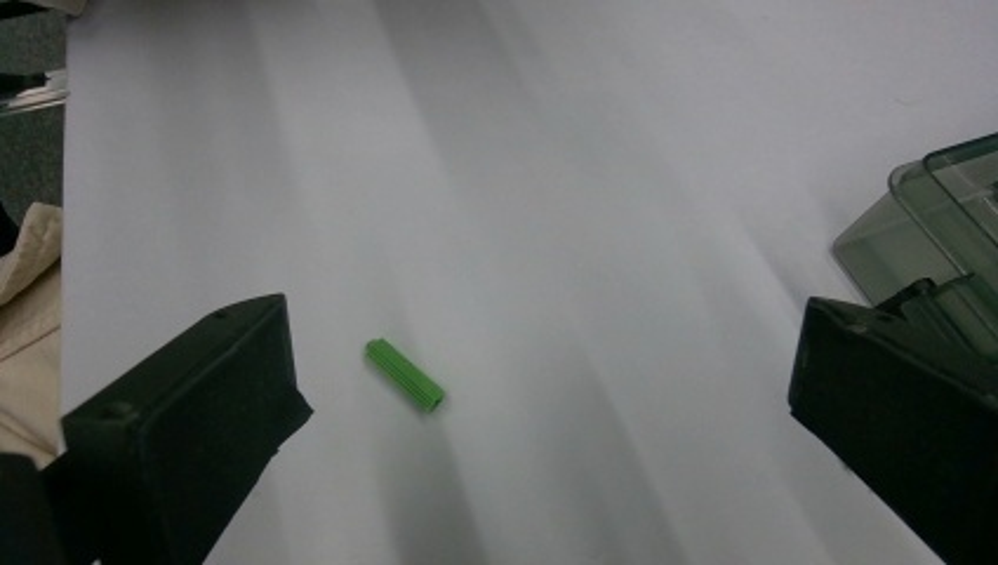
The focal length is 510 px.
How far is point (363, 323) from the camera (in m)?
0.15
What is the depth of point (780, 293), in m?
0.15
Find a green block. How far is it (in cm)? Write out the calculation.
Location: (406, 375)
Edges: (371, 341), (438, 404)
Size in the image = √((438 - 371)² + (404 - 341)²) = 92 px
True size ≈ 2.5 cm
Distance = focal length × true size / size in the image = 510 × 2.5 / 92 = 13.9 cm
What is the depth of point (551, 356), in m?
0.14
